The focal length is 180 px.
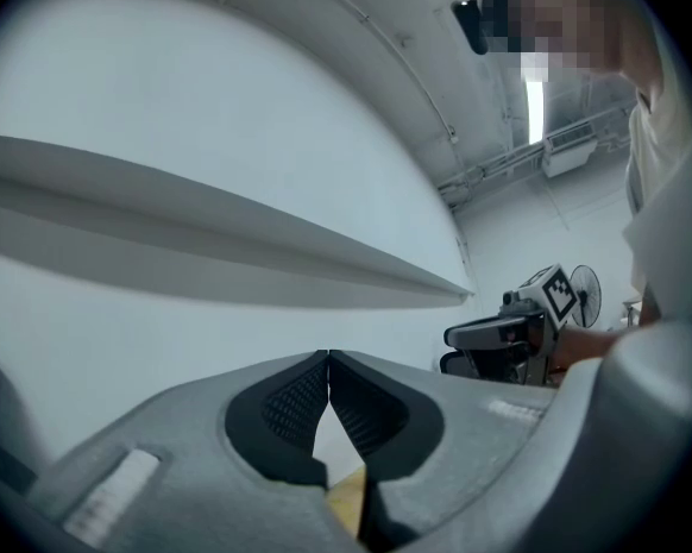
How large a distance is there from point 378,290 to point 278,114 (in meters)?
0.730

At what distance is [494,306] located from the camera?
243.6cm

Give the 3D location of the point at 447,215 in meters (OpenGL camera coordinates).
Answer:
(1.383, 0.798, -2.192)

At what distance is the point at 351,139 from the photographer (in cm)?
65.1

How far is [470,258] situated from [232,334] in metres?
3.395

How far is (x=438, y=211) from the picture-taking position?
65.53 inches

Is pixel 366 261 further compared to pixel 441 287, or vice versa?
pixel 441 287

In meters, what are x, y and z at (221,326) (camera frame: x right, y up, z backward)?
(-0.260, -0.110, -0.326)

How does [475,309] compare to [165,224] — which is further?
[475,309]

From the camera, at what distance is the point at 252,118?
0.302 meters

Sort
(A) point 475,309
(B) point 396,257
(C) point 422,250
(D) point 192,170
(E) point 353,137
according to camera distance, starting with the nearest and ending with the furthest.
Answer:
(D) point 192,170, (B) point 396,257, (E) point 353,137, (C) point 422,250, (A) point 475,309

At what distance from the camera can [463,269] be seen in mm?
1867

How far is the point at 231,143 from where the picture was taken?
253mm

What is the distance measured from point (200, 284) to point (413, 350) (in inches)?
36.95

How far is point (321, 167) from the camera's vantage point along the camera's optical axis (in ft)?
1.426

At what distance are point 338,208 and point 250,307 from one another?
321 mm

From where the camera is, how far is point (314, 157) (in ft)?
1.390

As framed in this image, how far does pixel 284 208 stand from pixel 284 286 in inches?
8.65

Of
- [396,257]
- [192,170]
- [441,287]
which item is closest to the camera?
[192,170]

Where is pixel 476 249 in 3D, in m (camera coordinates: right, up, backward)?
(2.215, 0.431, -2.697)

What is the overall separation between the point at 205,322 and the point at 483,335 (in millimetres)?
463

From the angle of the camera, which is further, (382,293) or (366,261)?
(382,293)

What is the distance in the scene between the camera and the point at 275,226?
35.5 cm
